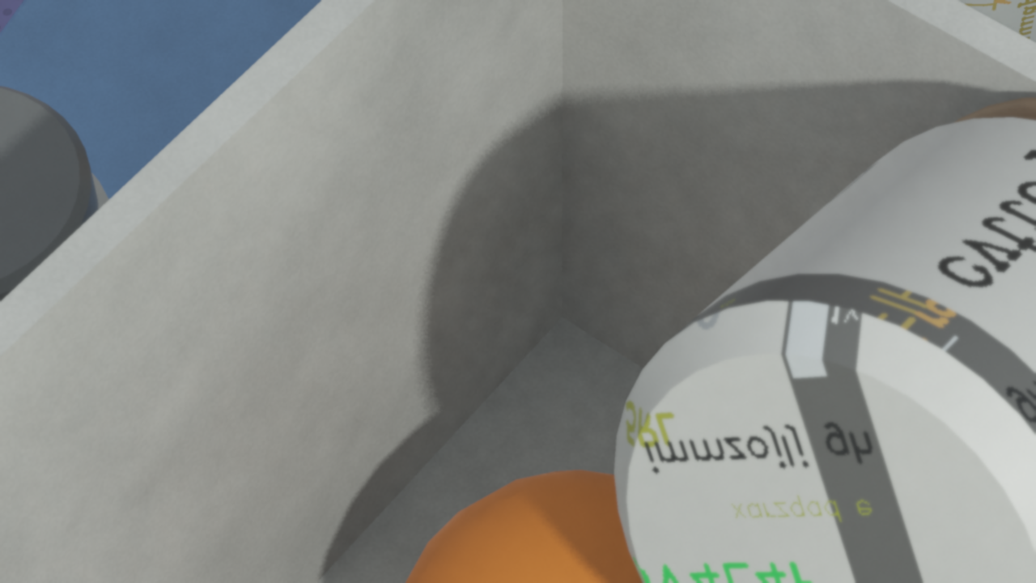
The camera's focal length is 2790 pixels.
Measured from the camera, the spot at (511, 500) is 22in away.
From the camera's viewpoint, the closer of the spot at (341, 572) and the spot at (736, 343) is the spot at (736, 343).
The spot at (880, 397) is at a depth of 16in.
The range from the camera to the spot at (340, 22) is 20in.
Measured in 3D, the distance from the spot at (341, 572) to the spot at (340, 22) is 7in.
The distance from the camera to the spot at (362, 249) is 22in.
The range from the camera to the spot at (853, 115) is 21in.
